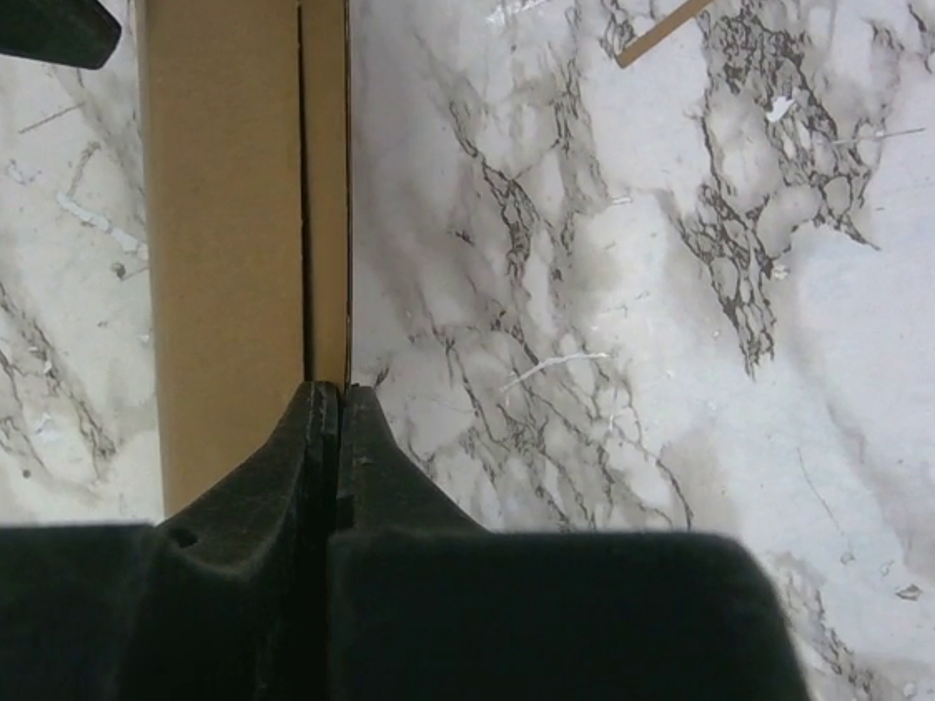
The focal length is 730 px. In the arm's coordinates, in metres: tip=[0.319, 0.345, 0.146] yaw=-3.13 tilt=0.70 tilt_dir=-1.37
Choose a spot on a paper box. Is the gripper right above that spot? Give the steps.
Paper box: at (220, 154)
Going straight down, the gripper lands at: (413, 291)
Gap right in the picture: about -0.025 m
Gap up in the picture: about 0.049 m
Picture right, in the arm's axes = (cos(yaw), sin(yaw)) = (cos(-3.13), sin(-3.13)) = (-1.000, -0.012)
Picture up, in the arm's axes = (-sin(yaw), cos(yaw)) = (0.012, -1.000)
Move = gap right * picture right + gap up * picture up = -0.025 * (-1.000, -0.012) + 0.049 * (0.012, -1.000) = (0.026, -0.049) m
Target = tip + move = (0.319, 0.345) + (0.026, -0.049) = (0.345, 0.296) m
Length of the move = sqrt(0.026^2 + (-0.049)^2) = 0.055 m
Lined up (within 0.02 m)? 0.055 >= 0.02, so no
